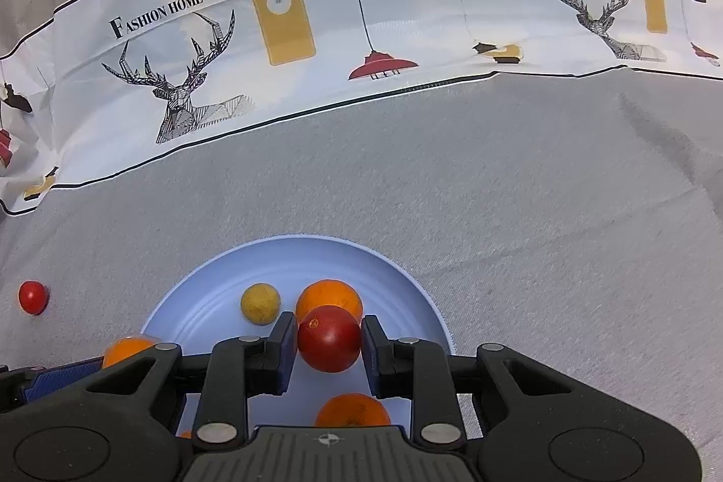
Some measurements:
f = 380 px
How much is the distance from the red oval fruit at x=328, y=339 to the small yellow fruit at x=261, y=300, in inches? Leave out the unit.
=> 4.4
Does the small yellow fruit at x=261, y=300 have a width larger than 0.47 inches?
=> yes
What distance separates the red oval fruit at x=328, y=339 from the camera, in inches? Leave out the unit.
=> 5.2
